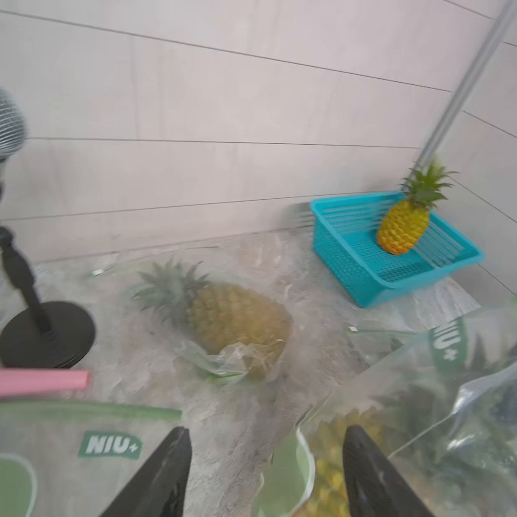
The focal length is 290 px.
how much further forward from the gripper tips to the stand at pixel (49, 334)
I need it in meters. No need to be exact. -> 0.25 meters more.
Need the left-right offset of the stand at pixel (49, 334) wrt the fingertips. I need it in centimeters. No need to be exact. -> That's 30 centimeters to the left.
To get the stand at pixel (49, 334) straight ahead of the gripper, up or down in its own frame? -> Go down.
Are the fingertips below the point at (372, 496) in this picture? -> No.
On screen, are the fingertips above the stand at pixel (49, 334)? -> No.
